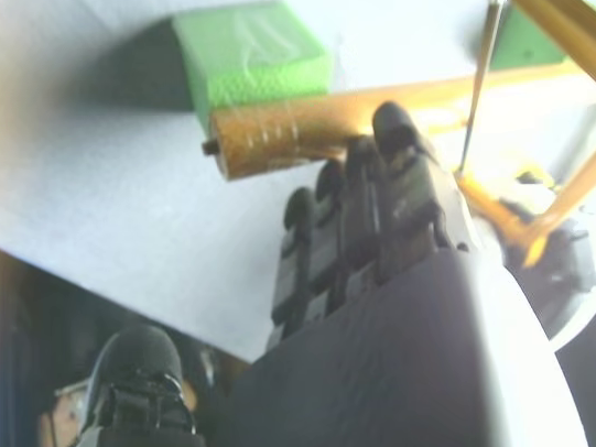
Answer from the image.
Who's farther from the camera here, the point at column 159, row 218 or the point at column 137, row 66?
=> point at column 159, row 218
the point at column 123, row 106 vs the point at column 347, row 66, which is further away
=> point at column 347, row 66
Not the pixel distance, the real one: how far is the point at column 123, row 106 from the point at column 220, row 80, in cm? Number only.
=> 9.1
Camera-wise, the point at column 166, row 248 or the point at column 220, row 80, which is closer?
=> point at column 220, row 80
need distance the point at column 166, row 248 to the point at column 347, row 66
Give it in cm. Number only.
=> 21.6
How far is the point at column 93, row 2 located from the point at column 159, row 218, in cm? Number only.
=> 15.9
